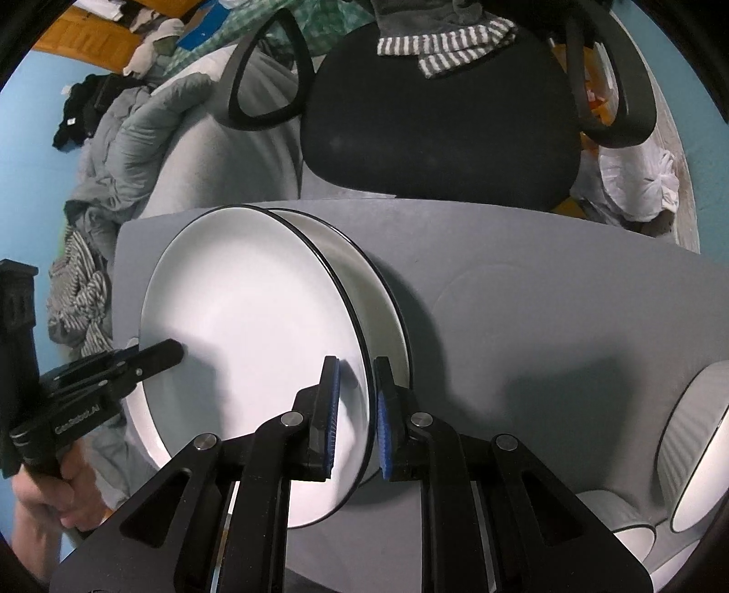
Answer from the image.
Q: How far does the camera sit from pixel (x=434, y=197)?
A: 15 inches
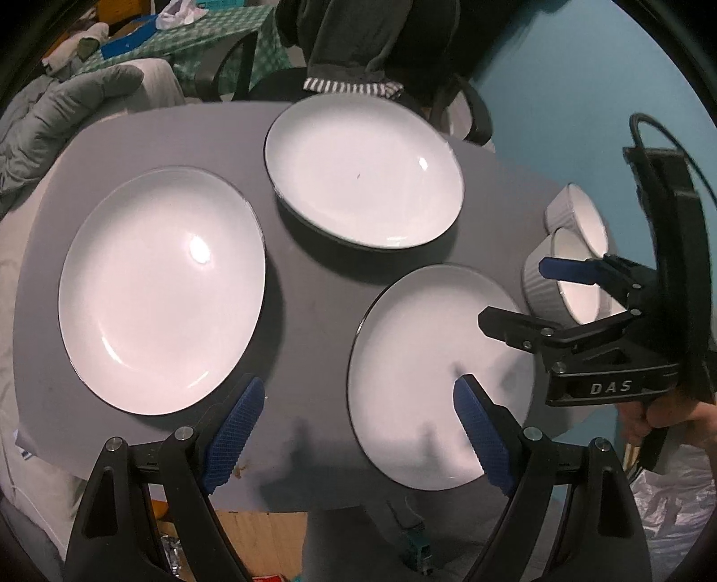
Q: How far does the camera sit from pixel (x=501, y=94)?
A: 24 inches
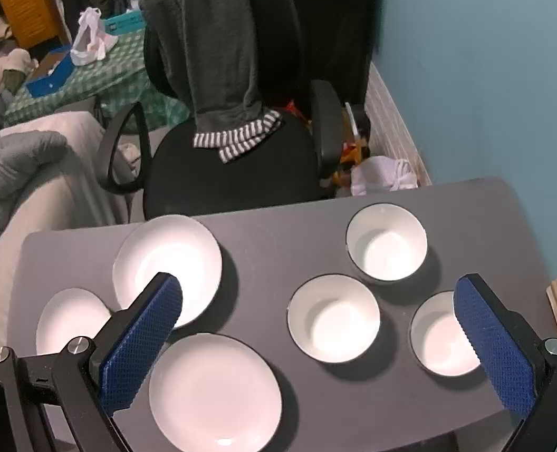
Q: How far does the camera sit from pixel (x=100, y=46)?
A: 52 inches
